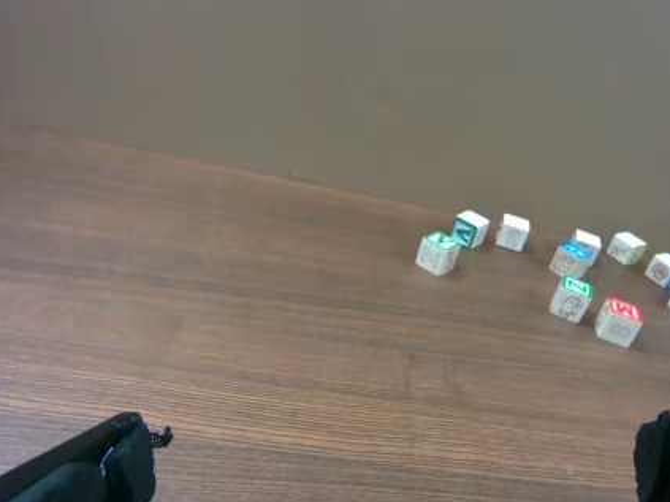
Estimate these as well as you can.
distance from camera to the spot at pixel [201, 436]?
0.298 meters
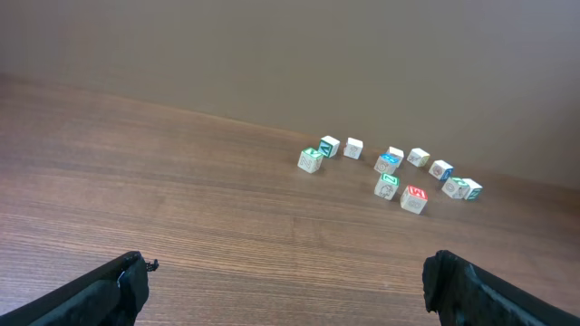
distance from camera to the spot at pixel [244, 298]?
0.275 meters
